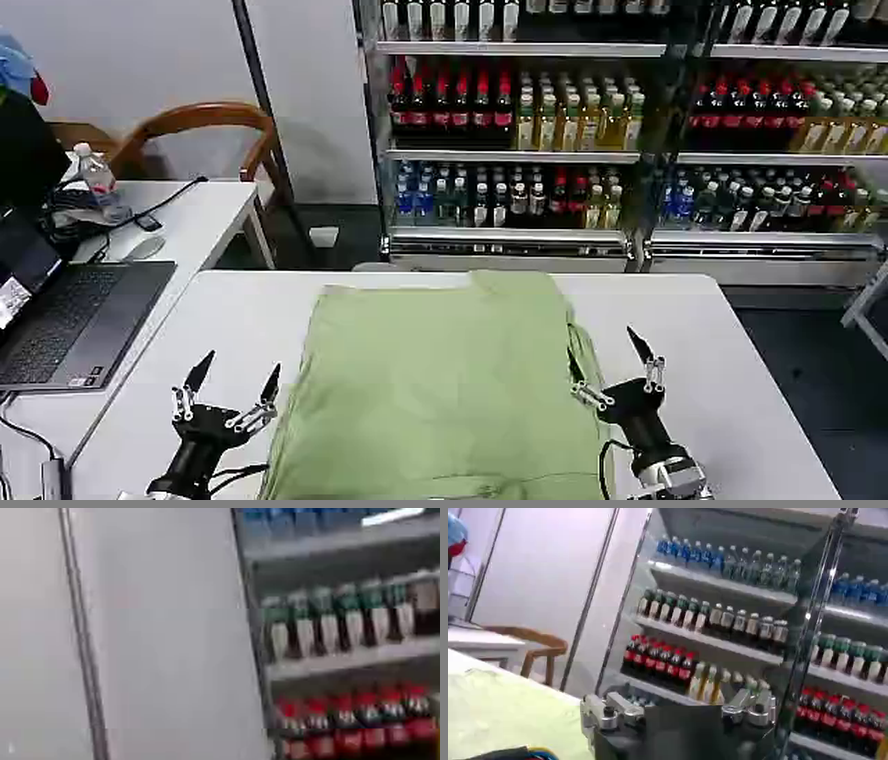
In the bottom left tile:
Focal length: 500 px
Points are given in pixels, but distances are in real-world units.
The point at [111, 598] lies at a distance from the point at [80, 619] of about 14 cm.
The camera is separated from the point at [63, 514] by 208 cm.
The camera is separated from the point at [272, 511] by 146 cm.
